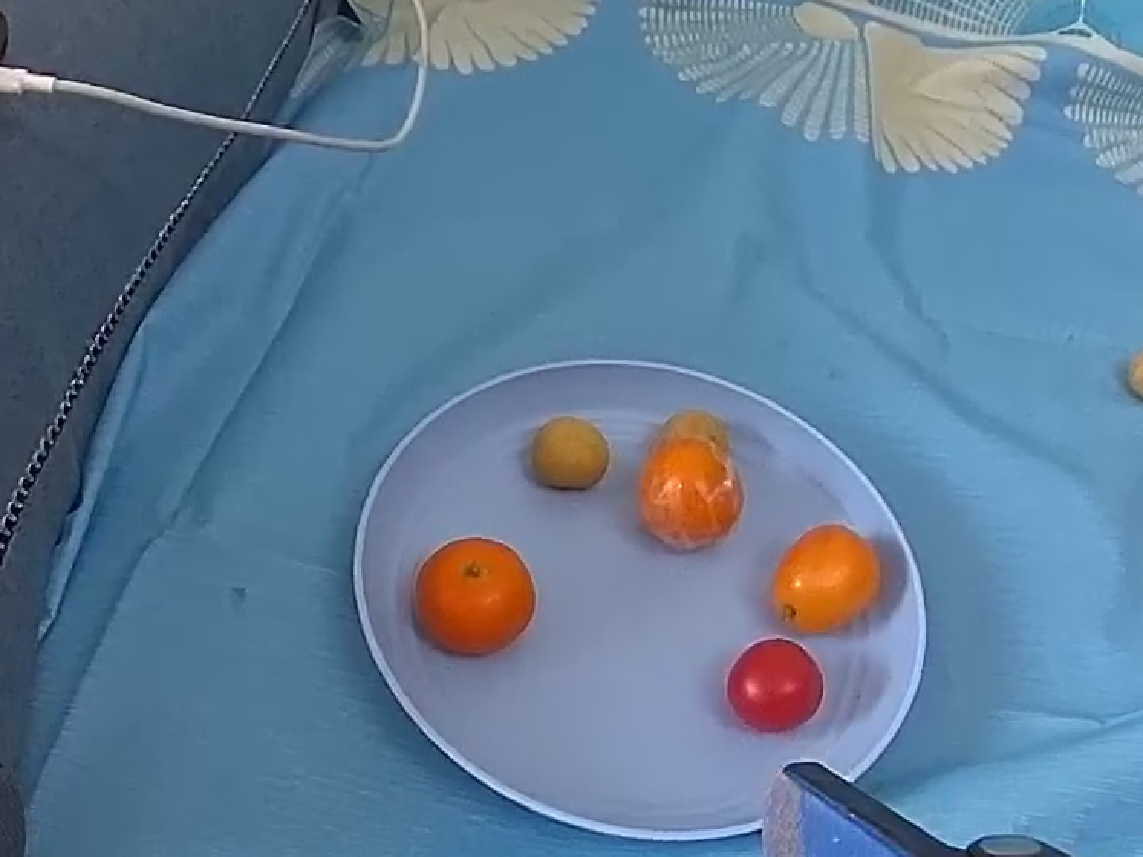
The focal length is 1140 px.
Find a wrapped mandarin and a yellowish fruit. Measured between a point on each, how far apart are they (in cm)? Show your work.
Wrapped mandarin: pixel (690, 496), depth ~ 37.6 cm
Yellowish fruit: pixel (568, 450), depth ~ 40.2 cm
Offset in the image plane ~ 4.2 cm
Depth offset = 40.2 - 37.6 = 2.6 cm
Distance = sqrt(offset in the image plane**2 + depth offset**2) = sqrt(4.2**2 + 2.6**2) = 4.9 cm
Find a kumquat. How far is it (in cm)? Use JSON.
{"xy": [825, 577], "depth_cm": 35.9}
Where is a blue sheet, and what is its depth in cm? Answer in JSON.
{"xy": [588, 241], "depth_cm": 50.3}
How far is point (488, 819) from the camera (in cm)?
32.8
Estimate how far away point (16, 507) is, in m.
0.361
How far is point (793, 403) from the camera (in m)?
0.444
